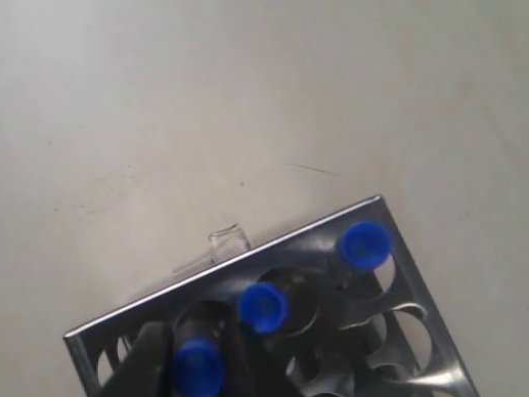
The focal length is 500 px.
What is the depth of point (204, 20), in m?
0.256
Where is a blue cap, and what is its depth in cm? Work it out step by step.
Location: (366, 245)
Edge pixels: (348, 263), (383, 227)
Span in the image = √((383 - 348)² + (263 - 227)²) = 50 px
Real span ≈ 1.2 cm
Depth = focal length · real span / span in the image = 500 · 1.2 / 50 = 12.0 cm
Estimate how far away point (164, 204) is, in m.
0.246
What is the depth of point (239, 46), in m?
0.255
